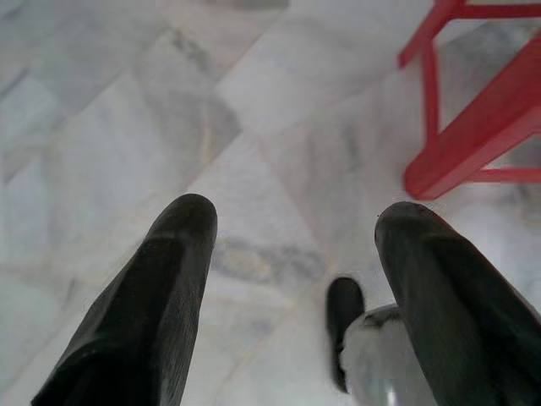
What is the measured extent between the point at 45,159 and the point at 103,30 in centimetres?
35.5

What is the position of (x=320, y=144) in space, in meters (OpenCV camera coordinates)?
(0.097, -0.120, 0.720)

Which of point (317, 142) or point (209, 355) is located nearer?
point (209, 355)

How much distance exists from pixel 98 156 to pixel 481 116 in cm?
76.1

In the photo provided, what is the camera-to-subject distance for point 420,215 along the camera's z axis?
0.089 meters

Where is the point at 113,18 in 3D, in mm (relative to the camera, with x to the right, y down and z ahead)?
(-407, -466, 870)

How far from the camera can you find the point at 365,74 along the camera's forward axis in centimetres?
78.7

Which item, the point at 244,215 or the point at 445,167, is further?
the point at 244,215

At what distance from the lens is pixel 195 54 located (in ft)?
2.700

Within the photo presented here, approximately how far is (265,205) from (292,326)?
237 millimetres

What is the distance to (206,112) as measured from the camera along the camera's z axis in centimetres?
77.1

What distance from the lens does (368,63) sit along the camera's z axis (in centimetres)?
79.7

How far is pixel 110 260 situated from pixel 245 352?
33.1cm

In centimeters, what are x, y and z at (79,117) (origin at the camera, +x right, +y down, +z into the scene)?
(-47.0, -20.2, 82.7)

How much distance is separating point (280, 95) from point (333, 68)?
14.4 centimetres

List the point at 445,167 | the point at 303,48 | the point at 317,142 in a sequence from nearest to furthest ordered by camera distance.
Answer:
1. the point at 445,167
2. the point at 317,142
3. the point at 303,48

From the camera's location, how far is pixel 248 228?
2.248 feet

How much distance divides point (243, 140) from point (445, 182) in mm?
399

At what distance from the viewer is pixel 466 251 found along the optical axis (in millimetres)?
70

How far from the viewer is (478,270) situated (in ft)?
0.213

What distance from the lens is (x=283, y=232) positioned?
0.678 m

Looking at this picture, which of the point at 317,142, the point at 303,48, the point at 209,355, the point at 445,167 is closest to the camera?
the point at 445,167
